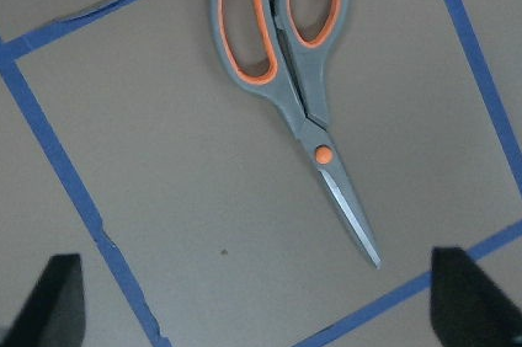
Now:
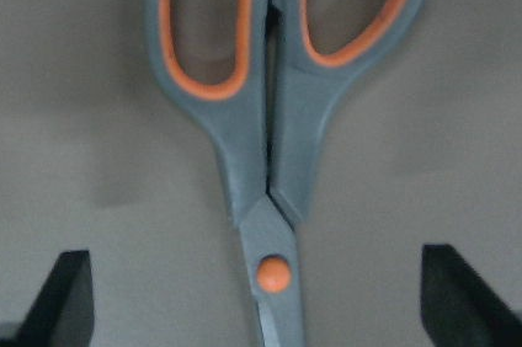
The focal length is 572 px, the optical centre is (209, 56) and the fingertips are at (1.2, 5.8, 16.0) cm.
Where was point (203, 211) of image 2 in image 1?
[278, 137]
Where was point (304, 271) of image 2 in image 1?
[338, 148]
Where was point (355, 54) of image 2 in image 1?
[325, 36]
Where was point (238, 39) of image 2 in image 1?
[267, 50]
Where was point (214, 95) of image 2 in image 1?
[265, 80]
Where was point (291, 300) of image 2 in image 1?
[336, 164]
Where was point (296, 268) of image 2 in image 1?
[333, 148]
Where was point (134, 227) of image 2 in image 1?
[247, 157]
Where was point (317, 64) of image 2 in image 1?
[308, 47]
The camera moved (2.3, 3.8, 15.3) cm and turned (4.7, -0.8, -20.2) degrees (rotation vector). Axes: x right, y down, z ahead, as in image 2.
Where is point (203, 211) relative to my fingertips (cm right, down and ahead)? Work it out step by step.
Same point in image 1: (278, 137)
Lens distortion: small
Corrected for the turn = (278, 137) rotated by (-4.7, 0.8, 20.2) degrees = (246, 205)
Parallax in x = 246 − 203 = 43 px
Pixels from centre = 246 − 209 = 37 px
Depth = (focal length × move right − pixels from centre × move ahead) ÷ parallax = (572 × 2.3 − 37 × 15.3) ÷ 43 = (1315.6 − 566.1) ÷ 43 = 749.5 ÷ 43 = 17.4 cm
Right of the camera = (x − centre x) × depth ÷ focal length = (203 − 209) × 17.4 ÷ 572 = -0.2 cm
Down from the camera = (y − centre y) × depth ÷ focal length = (211 − 56) × 17.4 ÷ 572 = 4.7 cm
Offset = (right, down, depth) − fingertips = (-0.2, 4.7, 17.4) − (1.2, 5.8, 16.0) = (-1.4, -1.1, 1.4) cm
Would the fingertips close on that exact spot? no
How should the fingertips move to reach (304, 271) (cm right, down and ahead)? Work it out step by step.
Same point in image 1: (338, 148)
Lens distortion: small
Corrected for the turn = (338, 148) rotated by (-4.7, 0.8, 20.2) degrees = (300, 238)
Parallax in y = 238 − 271 = -33 px
Pixels from centre = 238 − 56 = 182 px
Depth = (focal length × move down − pixels from centre × move ahead) ÷ parallax = (572 × 3.8 − 182 × 15.3) ÷ (-33) = (2173.6 − 2784.6) ÷ (-33) = -611 ÷ (-33) = 18.5 cm
Right of the camera = (x − centre x) × depth ÷ focal length = (304 − 209) × 18.5 ÷ 572 = 3.1 cm
Down from the camera = (y − centre y) × depth ÷ focal length = (271 − 56) × 18.5 ÷ 572 = 7.0 cm
Offset = (right, down, depth) − fingertips = (3.1, 7.0, 18.5) − (1.2, 5.8, 16.0) = (1.9, 1.2, 2.5) cm
Would the fingertips close on that exact spot? no
